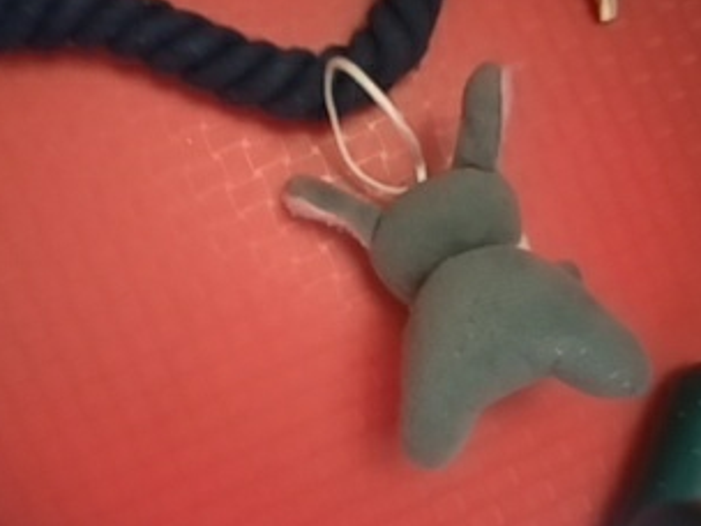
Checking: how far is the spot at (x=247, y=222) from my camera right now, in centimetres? 20.1 centimetres.
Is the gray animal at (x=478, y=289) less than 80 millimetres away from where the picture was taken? No.
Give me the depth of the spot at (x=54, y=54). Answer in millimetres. 196 millimetres.
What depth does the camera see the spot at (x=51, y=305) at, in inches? 7.7 inches.
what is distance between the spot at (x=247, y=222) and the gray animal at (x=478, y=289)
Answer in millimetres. 67 millimetres.
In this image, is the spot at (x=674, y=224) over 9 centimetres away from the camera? Yes.
